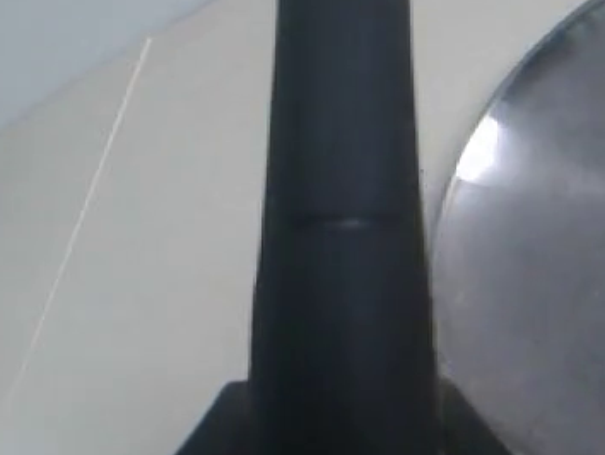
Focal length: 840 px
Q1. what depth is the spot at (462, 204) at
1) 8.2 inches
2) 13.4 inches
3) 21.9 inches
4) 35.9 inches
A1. 2)

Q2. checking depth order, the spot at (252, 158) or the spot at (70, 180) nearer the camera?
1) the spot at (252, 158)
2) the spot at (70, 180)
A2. 1)

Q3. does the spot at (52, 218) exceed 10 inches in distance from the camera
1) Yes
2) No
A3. 1)

